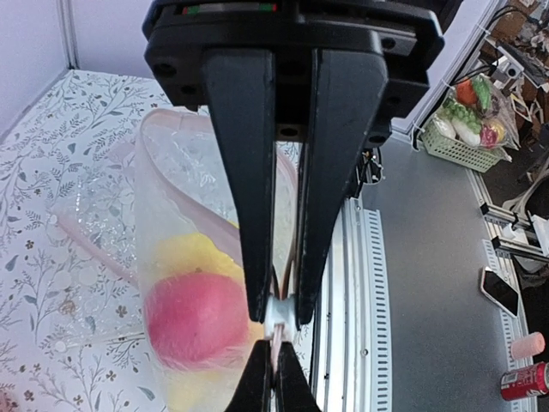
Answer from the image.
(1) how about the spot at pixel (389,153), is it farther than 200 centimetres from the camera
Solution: no
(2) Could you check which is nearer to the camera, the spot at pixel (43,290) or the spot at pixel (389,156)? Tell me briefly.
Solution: The spot at pixel (43,290), it seems.
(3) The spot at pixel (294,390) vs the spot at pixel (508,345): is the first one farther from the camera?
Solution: no
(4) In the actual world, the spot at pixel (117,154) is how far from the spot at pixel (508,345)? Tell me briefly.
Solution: Approximately 92.1 centimetres.
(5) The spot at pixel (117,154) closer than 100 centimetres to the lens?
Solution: yes
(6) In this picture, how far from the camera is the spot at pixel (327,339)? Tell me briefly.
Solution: It's 39.8 centimetres away.
